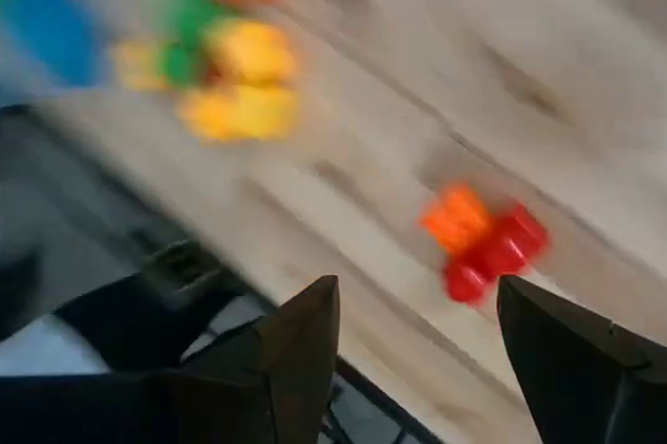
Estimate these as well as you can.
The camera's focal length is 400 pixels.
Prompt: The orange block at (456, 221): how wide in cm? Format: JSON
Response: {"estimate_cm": 3.5}

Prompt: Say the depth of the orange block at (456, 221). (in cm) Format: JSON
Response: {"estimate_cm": 23.9}

